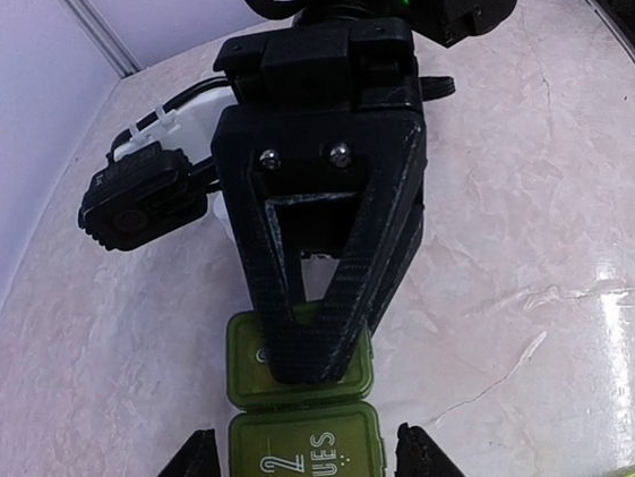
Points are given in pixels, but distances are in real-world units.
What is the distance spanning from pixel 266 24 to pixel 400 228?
50.2cm

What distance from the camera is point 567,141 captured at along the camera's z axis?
240 millimetres

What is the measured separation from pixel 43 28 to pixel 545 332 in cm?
76.1

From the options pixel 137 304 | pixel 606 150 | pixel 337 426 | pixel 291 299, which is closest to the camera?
pixel 337 426

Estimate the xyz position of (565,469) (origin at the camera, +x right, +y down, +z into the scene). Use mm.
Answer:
(121, 110, 145)

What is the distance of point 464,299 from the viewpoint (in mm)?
213

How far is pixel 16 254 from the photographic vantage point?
1.481ft

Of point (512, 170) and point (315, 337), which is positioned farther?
point (512, 170)

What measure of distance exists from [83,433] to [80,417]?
0.014 metres

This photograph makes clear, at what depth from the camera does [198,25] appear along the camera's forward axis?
1.920 feet

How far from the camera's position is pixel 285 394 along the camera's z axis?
0.098m

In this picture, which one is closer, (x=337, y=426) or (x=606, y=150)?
(x=337, y=426)

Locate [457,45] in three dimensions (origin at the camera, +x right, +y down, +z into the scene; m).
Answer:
(0.134, -0.183, 0.336)

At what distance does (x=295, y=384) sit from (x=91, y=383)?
0.868 ft

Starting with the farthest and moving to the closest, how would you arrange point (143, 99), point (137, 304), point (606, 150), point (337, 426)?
point (143, 99), point (137, 304), point (606, 150), point (337, 426)

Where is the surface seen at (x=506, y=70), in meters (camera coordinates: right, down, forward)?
(0.163, -0.144, 0.297)

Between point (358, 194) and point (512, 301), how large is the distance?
132 millimetres

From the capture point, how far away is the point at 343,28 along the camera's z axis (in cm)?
11.3

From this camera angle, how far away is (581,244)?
201mm

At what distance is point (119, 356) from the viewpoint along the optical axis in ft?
0.913

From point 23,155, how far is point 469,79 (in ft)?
1.918

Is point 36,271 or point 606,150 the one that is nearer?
point 606,150

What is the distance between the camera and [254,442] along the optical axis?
0.301ft
